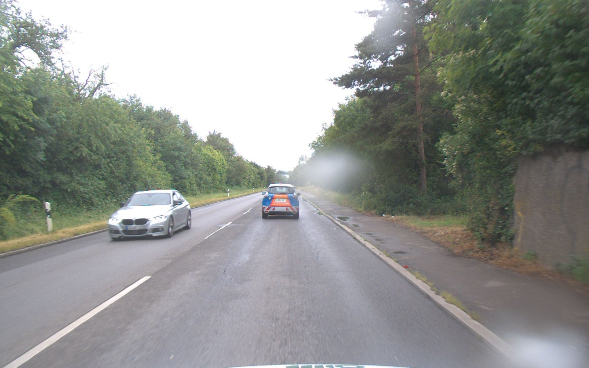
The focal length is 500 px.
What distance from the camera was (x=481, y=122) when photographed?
10.2 m

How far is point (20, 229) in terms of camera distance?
1685 cm

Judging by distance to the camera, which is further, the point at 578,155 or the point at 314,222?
the point at 314,222

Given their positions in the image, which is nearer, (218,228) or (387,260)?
(387,260)

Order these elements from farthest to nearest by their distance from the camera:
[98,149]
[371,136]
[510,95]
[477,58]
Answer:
[98,149] > [371,136] > [477,58] > [510,95]

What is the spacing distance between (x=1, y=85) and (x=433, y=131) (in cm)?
1813

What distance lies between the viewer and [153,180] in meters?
38.2

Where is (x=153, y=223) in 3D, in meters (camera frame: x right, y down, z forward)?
(-4.42, 1.22, 15.02)

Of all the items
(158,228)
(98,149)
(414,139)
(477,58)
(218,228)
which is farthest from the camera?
(98,149)

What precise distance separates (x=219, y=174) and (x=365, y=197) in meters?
50.3

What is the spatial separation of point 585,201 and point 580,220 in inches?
11.5

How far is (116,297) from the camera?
6.70 meters

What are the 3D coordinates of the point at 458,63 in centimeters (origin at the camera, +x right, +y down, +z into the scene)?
(320, -226, 995)

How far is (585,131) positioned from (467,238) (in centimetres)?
513

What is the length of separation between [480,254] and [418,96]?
36.0ft

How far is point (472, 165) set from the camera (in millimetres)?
10940

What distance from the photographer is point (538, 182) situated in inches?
339

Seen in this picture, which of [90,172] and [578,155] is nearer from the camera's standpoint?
[578,155]

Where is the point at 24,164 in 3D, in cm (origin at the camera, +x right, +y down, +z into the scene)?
(-1231, -69, 2219)

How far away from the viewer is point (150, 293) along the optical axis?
6949 millimetres

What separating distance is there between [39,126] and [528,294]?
1942cm

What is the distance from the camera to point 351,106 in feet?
112

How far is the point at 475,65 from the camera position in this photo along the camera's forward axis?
911cm
